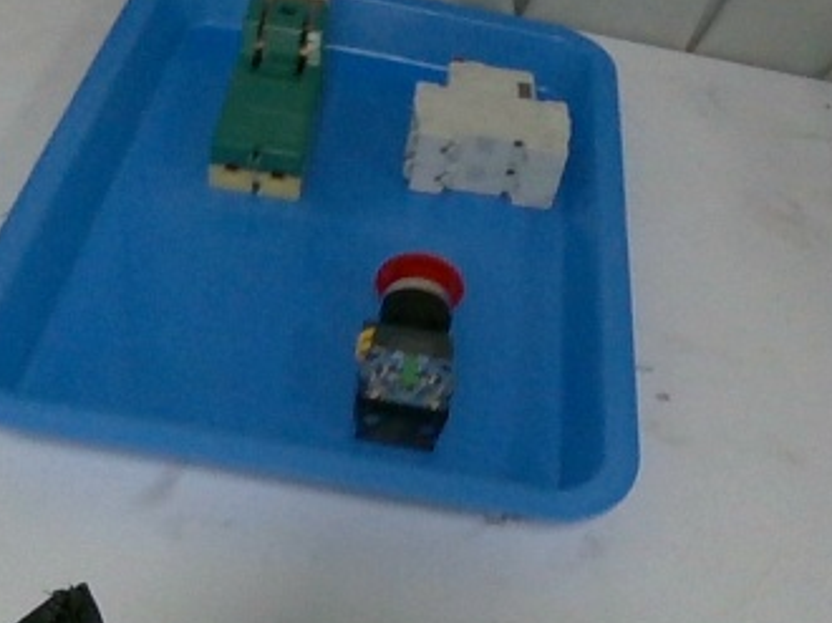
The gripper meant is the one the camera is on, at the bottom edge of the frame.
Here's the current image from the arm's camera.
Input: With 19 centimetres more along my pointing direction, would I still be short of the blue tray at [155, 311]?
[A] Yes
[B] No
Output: [A] Yes
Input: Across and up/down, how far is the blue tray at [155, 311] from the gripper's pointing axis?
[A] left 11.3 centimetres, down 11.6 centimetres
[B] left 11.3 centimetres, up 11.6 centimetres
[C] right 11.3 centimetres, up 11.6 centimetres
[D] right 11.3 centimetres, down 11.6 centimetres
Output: [A] left 11.3 centimetres, down 11.6 centimetres
